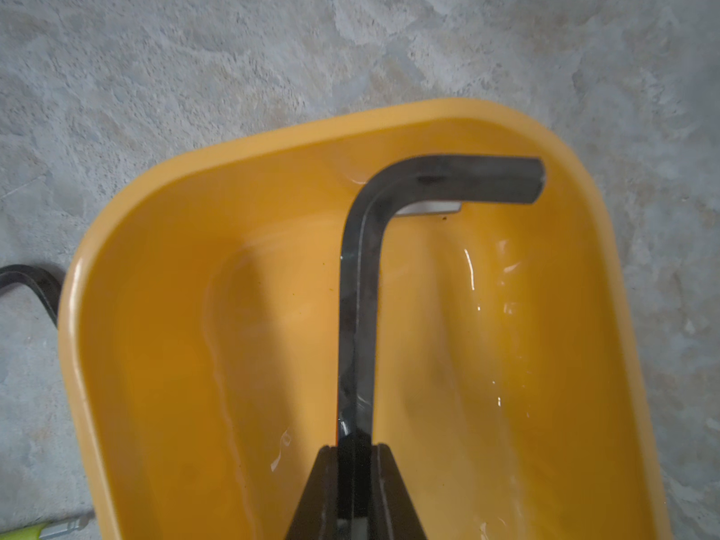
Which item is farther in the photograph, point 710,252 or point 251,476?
point 710,252

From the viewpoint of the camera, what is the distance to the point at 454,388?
0.510 feet

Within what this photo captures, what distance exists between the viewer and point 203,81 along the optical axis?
6.15 inches

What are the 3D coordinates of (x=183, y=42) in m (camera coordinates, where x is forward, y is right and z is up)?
(0.156, -0.090, 0.108)

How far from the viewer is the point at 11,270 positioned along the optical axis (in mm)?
140

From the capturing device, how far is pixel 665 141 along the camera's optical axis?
0.587ft

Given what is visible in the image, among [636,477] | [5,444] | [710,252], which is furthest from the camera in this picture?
[710,252]

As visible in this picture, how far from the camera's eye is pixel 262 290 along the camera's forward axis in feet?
0.491

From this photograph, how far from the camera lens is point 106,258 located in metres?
0.088

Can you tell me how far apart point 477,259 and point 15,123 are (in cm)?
23.6

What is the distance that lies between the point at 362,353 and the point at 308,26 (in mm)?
163

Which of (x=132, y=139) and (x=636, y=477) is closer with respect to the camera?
(x=636, y=477)

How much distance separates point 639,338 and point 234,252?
0.225m

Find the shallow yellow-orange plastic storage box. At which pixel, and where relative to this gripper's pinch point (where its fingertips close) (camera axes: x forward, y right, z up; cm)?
(73,327), offset (-1.1, -7.9, 3.9)

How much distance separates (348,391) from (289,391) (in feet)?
0.249

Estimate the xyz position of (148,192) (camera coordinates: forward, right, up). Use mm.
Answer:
(89, -62, 21)

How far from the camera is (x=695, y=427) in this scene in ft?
0.572

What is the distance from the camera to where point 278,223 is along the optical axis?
0.486 ft
